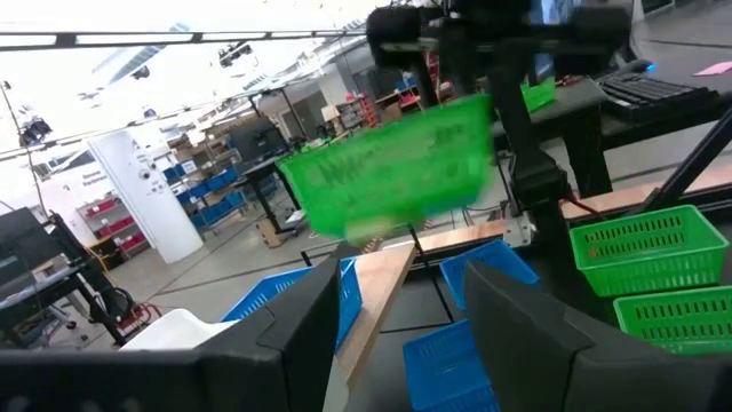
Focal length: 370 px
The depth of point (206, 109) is 465 centimeters.
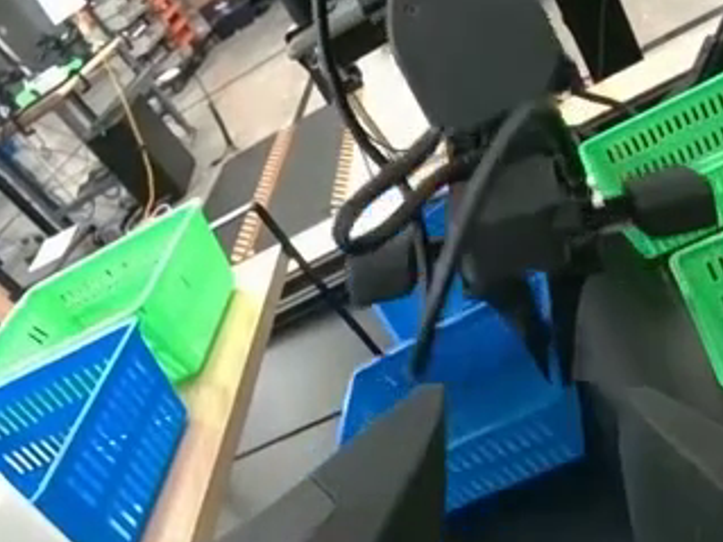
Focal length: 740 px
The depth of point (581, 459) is 43 centimeters.
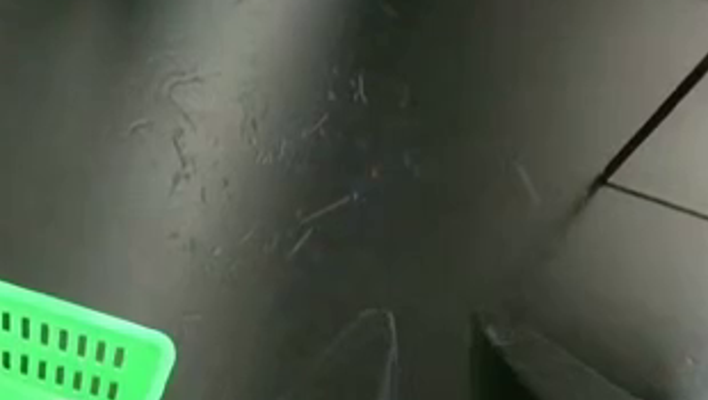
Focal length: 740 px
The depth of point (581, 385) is 8 centimeters.
